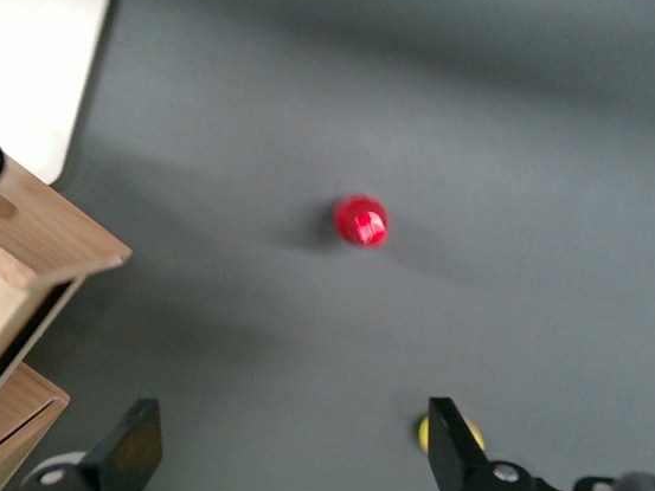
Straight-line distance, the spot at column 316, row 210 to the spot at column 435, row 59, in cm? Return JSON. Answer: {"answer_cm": 22.9}
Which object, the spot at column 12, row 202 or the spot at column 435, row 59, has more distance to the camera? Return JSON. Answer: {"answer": "spot at column 435, row 59"}
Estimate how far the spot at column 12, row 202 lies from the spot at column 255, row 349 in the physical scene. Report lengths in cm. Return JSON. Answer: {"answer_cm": 34.6}
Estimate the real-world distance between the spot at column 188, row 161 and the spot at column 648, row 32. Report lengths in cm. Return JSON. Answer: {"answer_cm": 57.6}
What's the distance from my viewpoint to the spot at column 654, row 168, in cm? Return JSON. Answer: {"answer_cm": 57.6}
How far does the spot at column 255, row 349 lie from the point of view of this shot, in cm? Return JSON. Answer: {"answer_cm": 58.9}
